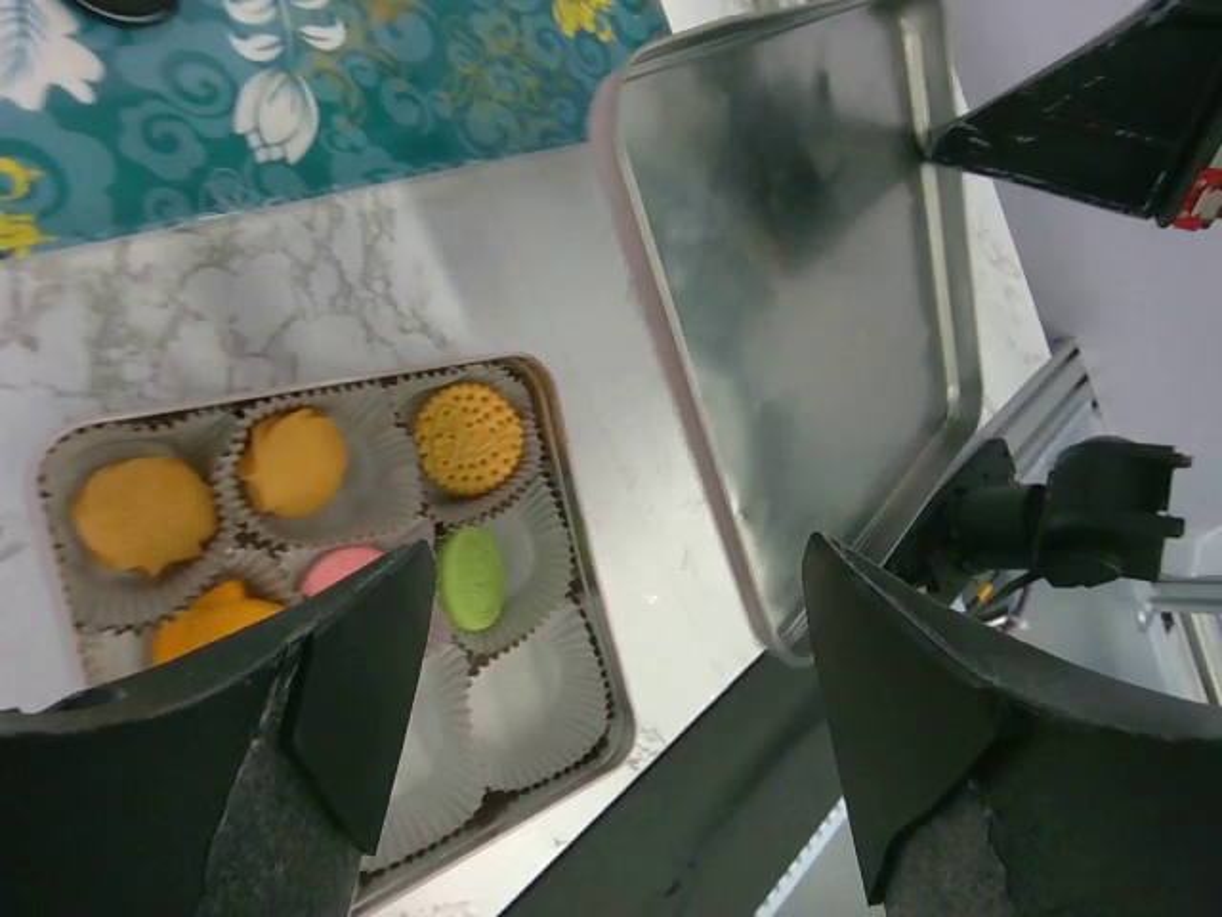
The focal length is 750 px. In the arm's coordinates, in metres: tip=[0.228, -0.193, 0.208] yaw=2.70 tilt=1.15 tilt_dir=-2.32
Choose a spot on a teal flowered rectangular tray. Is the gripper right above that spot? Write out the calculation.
Teal flowered rectangular tray: pixel (239, 104)
Where the gripper would land: (347, 576)
Error right in the picture ≈ -0.059 m
Error up in the picture ≈ 0.188 m
Picture right, in the arm's axes = (cos(yaw), sin(yaw)) = (cos(2.70), sin(2.70)) = (-0.904, 0.427)
Picture up, in the arm's axes = (-sin(yaw), cos(yaw)) = (-0.427, -0.904)
Move = error right · picture right + error up · picture up = -0.059 · (-0.904, 0.427) + 0.188 · (-0.427, -0.904) = (-0.027, -0.195) m
New position = tip + move = (0.228, -0.193) + (-0.027, -0.195) = (0.201, -0.388) m
Distance to move = √((-0.027)² + (-0.195)²) = 0.197 m
Lined up (within 0.02 m)? 0.197 ≥ 0.02, so no
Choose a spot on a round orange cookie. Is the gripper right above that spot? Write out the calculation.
Round orange cookie: pixel (468, 434)
Where the gripper would land: (347, 576)
Error right in the picture ≈ 0.040 m
Error up in the picture ≈ 0.061 m
Picture right, in the arm's axes = (cos(yaw), sin(yaw)) = (cos(2.70), sin(2.70)) = (-0.904, 0.427)
Picture up, in the arm's axes = (-sin(yaw), cos(yaw)) = (-0.427, -0.904)
Move = error right · picture right + error up · picture up = 0.040 · (-0.904, 0.427) + 0.061 · (-0.427, -0.904) = (-0.062, -0.038) m
New position = tip + move = (0.228, -0.193) + (-0.062, -0.038) = (0.166, -0.231) m
Distance to move = √((-0.062)² + (-0.038)²) = 0.073 m
Lined up (within 0.02 m)? 0.073 ≥ 0.02, so no
